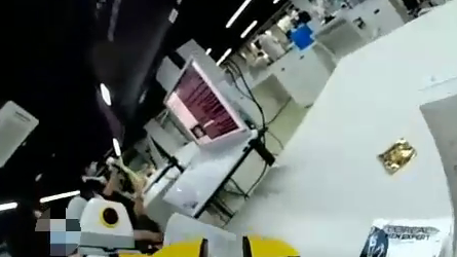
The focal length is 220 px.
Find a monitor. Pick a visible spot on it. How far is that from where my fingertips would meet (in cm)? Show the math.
Where the fingertips would meet: pixel (242, 231), depth: about 12.8 cm
Monitor: pixel (194, 101), depth: about 62.9 cm
Forward = object depth - fingertip depth = 62.9 - 12.8 = 50.1 cm
Right of the fingertips: about -9.9 cm
Down from the fingertips: about -17.8 cm
Total distance = sqrt(forward^2 + right^2 + down^2) = sqrt(50.1^2 + (-9.9)^2 + (-17.8)^2) = 54.1 cm
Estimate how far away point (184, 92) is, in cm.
63.7
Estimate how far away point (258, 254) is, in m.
0.089
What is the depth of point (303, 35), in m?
2.369
